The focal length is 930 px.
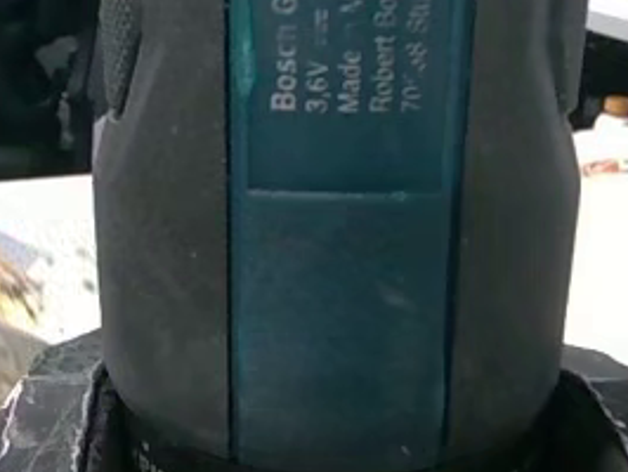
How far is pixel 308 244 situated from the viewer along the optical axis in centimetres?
6.3

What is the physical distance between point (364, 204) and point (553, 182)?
1.4cm

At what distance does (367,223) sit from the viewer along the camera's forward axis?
0.06 m

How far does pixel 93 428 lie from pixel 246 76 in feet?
0.10

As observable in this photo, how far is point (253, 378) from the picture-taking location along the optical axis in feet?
0.21

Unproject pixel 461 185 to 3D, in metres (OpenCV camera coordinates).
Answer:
(0.010, -0.003, 0.063)

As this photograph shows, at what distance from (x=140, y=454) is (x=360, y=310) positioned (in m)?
0.02

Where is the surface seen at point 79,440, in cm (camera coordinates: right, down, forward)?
(-1.8, 1.5, 6.8)

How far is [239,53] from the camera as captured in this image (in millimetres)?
61

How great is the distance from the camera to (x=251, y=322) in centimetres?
6.5

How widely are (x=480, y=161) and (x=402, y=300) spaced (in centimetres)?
1.1

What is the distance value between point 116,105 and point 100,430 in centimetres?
2.5

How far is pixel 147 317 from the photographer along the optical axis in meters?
0.07

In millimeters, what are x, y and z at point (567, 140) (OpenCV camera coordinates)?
(18, -7, 69)

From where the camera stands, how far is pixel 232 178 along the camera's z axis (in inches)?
2.46

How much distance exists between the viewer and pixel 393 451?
67 millimetres

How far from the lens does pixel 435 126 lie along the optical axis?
6.2cm
